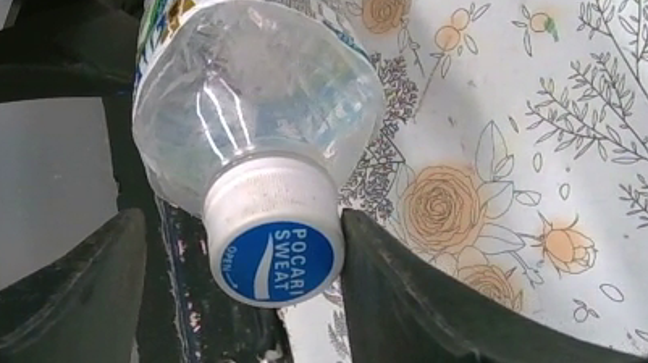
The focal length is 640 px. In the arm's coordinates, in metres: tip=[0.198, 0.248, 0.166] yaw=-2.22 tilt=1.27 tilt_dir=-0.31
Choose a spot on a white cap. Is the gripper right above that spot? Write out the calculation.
White cap: at (270, 210)
Going straight down, the gripper lands at: (241, 222)
Gap right in the picture ≈ 0.016 m
Gap up in the picture ≈ 0.001 m
Picture right, in the arm's axes = (cos(yaw), sin(yaw)) = (cos(-2.22), sin(-2.22)) = (-0.605, -0.797)
Picture up, in the arm's axes = (-sin(yaw), cos(yaw)) = (0.797, -0.605)
Move = gap right · picture right + gap up · picture up = 0.016 · (-0.605, -0.797) + 0.001 · (0.797, -0.605) = (-0.009, -0.013) m
New position = tip + move = (0.198, 0.248) + (-0.009, -0.013) = (0.189, 0.235) m
Length of the move = √((-0.009)² + (-0.013)²) = 0.016 m
Lined up (within 0.02 m)? 0.016 < 0.02, so yes
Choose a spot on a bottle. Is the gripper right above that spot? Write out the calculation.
Bottle: at (259, 94)
Going straight down, the gripper lands at: (241, 222)
Gap right in the picture ≈ -0.002 m
Gap up in the picture ≈ 0.034 m
Picture right, in the arm's axes = (cos(yaw), sin(yaw)) = (cos(-2.22), sin(-2.22)) = (-0.605, -0.797)
Picture up, in the arm's axes = (-sin(yaw), cos(yaw)) = (0.797, -0.605)
Move = gap right · picture right + gap up · picture up = -0.002 · (-0.605, -0.797) + 0.034 · (0.797, -0.605) = (0.028, -0.019) m
New position = tip + move = (0.198, 0.248) + (0.028, -0.019) = (0.226, 0.229) m
Length of the move = √(0.028² + (-0.019)²) = 0.034 m
Lined up (within 0.02 m)? 0.034 ≥ 0.02, so no
